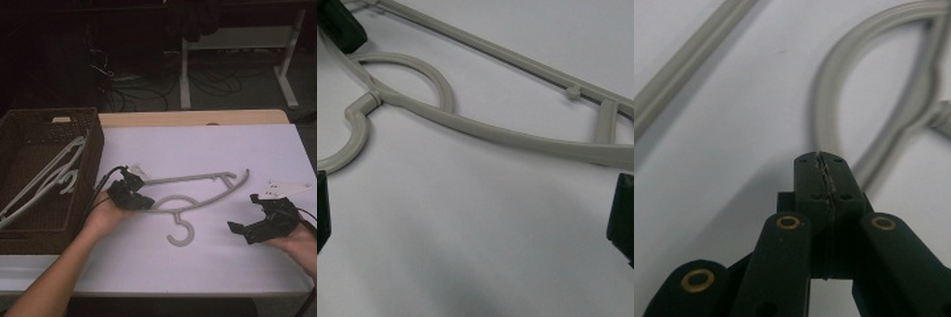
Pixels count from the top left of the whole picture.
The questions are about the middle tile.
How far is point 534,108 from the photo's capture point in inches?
8.65

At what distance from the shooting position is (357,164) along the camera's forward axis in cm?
18.6

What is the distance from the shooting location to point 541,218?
168mm

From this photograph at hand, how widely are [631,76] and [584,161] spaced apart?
3.94 inches

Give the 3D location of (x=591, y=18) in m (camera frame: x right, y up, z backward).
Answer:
(0.111, 0.135, -0.293)

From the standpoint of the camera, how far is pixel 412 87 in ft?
0.760

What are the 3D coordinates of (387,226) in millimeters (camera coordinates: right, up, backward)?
(-51, -39, -161)

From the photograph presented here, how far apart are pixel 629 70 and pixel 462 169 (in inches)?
6.43

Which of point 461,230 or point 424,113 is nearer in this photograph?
point 461,230

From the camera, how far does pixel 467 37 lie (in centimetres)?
26.6

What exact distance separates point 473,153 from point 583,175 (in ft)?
0.226

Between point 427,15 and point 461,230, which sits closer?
point 461,230

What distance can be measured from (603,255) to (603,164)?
5.8 centimetres

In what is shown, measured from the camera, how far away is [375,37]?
27.6 centimetres

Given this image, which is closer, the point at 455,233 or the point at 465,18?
the point at 455,233

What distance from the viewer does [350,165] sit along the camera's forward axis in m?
0.185

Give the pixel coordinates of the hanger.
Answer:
(504, 132)

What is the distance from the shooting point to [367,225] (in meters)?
0.162
